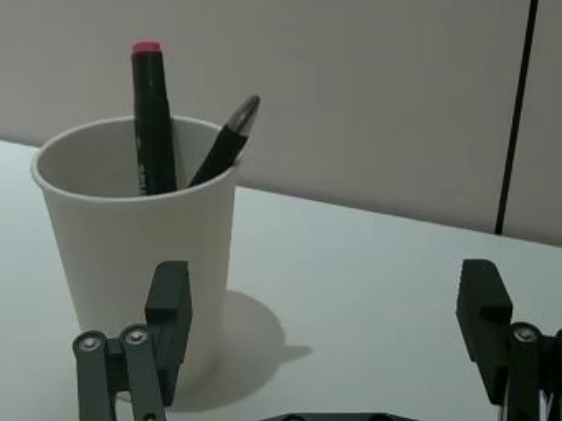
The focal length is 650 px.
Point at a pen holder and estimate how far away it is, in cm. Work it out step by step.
Pixel: (118, 233)
Edge pixels: (58, 246), (227, 261)
Size in the image = √((227 - 58)² + (261 - 246)²) = 170 px
Real size ≈ 7.1 cm
Distance from the camera = focal length · real size / size in the image = 650 · 7.1 / 170 = 27.1 cm
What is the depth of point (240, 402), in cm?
29.7
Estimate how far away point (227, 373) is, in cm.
31.4
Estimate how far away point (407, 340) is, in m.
0.34
